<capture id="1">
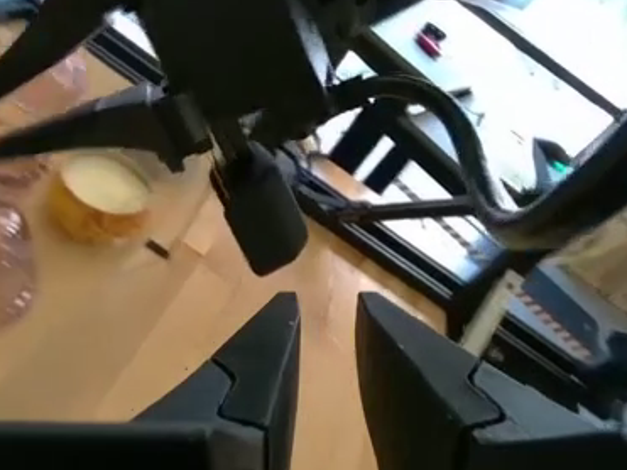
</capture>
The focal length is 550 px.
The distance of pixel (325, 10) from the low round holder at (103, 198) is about 190mm.
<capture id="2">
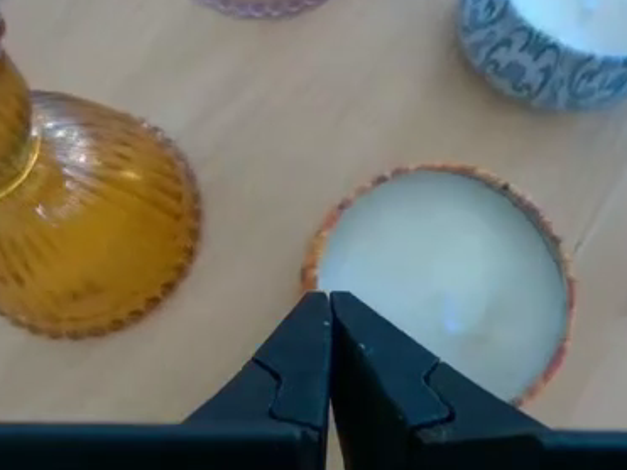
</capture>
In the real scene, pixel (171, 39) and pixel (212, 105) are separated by 27mm, point to point.
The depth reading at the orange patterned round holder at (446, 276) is 128mm.
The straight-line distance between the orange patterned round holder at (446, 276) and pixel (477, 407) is 66mm.
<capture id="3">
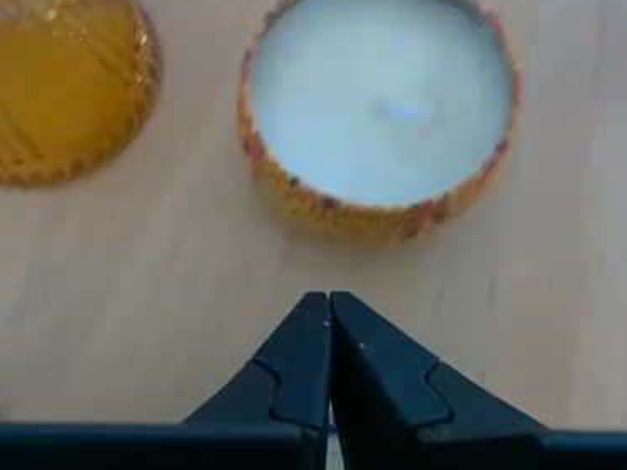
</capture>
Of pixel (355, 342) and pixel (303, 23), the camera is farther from pixel (303, 23).
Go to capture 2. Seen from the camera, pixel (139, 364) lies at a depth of 150mm.
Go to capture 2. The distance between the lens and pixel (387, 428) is 67mm.
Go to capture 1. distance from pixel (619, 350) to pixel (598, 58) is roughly 3107mm
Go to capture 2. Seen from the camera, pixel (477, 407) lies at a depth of 64mm.
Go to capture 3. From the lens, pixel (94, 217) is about 142mm away.
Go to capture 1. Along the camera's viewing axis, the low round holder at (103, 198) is 316mm out.
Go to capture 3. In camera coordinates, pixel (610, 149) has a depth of 308mm.
